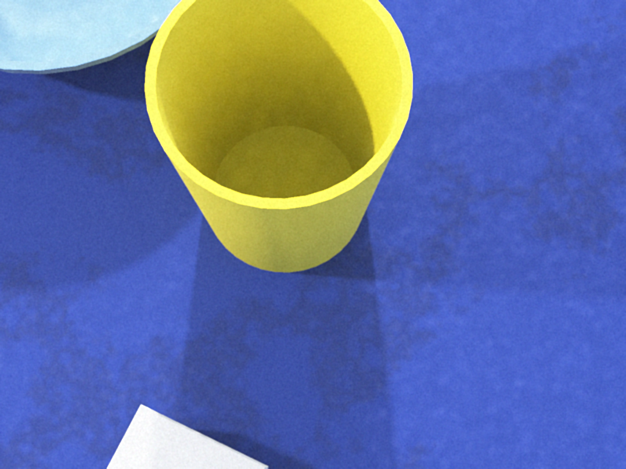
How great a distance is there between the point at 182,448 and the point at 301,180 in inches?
4.29

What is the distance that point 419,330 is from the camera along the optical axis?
2.122ft

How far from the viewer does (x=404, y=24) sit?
68.1 centimetres

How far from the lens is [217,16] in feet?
1.93

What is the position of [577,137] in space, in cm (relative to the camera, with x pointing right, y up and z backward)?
(9.2, 3.4, -66.8)

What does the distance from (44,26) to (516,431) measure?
21.7 centimetres

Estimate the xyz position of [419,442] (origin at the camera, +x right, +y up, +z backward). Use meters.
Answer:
(0.035, -0.069, -0.635)

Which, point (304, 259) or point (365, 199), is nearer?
point (365, 199)

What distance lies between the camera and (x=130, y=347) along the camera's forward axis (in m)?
0.65

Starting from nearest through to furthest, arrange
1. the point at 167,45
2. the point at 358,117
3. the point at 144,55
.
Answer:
the point at 167,45
the point at 358,117
the point at 144,55

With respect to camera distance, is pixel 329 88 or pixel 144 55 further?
pixel 144 55

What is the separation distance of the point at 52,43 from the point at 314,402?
156 millimetres

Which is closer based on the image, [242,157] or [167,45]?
[167,45]

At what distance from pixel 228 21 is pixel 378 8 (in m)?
0.05

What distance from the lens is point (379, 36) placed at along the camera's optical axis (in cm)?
57.7

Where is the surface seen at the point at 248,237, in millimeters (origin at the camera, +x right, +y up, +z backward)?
(-20, -1, -601)

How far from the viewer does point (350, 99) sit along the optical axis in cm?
62.6

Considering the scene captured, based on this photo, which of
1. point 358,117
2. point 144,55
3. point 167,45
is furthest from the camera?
point 144,55

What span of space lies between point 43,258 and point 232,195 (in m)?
0.12

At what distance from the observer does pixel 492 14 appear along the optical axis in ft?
2.24

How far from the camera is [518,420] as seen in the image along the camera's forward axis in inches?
25.08

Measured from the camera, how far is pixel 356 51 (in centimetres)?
59.9

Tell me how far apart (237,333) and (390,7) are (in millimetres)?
131
